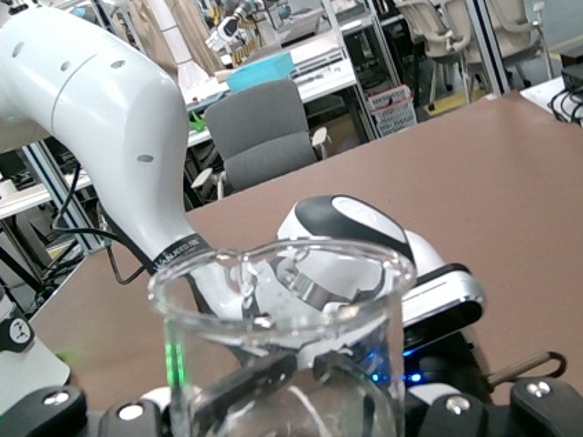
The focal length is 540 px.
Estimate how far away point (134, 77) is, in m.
0.43
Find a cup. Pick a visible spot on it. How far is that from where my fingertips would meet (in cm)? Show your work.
Where the fingertips would meet: at (310, 353), depth ≈ 16.4 cm
Cup: at (284, 330), depth ≈ 9.5 cm
Forward = object depth - fingertip depth = 9.5 - 16.4 = -6.9 cm
Right of the fingertips ≈ 0.0 cm
Down from the fingertips ≈ -2.9 cm
Straight-line distance = √(forward² + right² + down²) = √((-6.9)² + 0.0² + (-2.9)²) = 7.5 cm
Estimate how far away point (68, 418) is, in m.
0.10
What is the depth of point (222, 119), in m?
2.35
